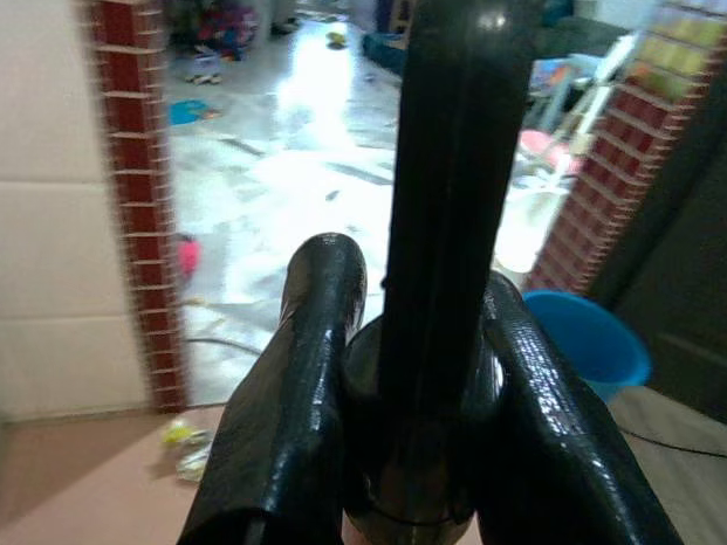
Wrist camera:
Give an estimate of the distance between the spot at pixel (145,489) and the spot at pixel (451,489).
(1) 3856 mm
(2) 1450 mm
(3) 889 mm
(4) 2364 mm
(3)
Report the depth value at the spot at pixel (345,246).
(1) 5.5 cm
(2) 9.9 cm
(2)
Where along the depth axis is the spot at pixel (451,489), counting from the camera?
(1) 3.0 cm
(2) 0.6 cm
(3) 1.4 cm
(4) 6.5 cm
(4)
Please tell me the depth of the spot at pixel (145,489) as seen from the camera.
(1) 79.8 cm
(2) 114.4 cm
(1)
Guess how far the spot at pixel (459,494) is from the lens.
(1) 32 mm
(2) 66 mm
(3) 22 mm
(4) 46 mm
(2)
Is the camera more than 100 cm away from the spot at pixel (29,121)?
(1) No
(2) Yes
(1)
